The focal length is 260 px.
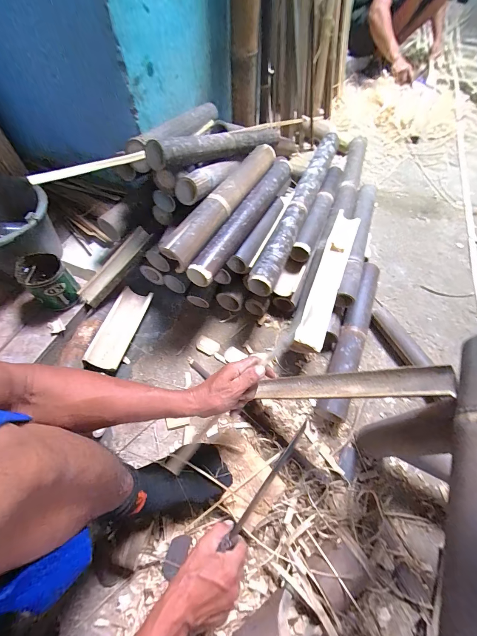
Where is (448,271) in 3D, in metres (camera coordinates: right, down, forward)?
(0.678, -0.149, 0.847)

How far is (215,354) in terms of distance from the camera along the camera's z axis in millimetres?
696

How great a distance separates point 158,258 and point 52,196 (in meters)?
0.436

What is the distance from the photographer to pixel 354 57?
1543 mm

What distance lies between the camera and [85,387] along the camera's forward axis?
0.354 metres

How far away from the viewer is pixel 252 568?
48.2 cm

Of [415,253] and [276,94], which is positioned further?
[276,94]

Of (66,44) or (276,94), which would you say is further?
(276,94)

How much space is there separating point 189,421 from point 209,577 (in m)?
0.282

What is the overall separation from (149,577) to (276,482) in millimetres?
277

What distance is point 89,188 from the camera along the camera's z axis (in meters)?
0.831

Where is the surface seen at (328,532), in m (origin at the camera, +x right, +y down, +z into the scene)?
(0.167, 0.398, 0.487)

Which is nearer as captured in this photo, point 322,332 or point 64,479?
point 64,479

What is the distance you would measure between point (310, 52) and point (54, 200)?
117.6 cm

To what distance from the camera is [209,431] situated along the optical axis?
1.962ft

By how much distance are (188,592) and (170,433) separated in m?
0.282

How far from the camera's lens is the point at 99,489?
26.2 centimetres

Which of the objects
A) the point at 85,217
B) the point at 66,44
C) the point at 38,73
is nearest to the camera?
the point at 66,44

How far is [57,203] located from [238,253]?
62.3 centimetres

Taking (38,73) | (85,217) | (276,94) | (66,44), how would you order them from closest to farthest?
(66,44), (38,73), (85,217), (276,94)

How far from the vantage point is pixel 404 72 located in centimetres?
137.0

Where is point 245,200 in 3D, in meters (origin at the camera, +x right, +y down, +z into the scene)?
(0.018, -0.303, 0.674)

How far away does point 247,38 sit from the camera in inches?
32.30
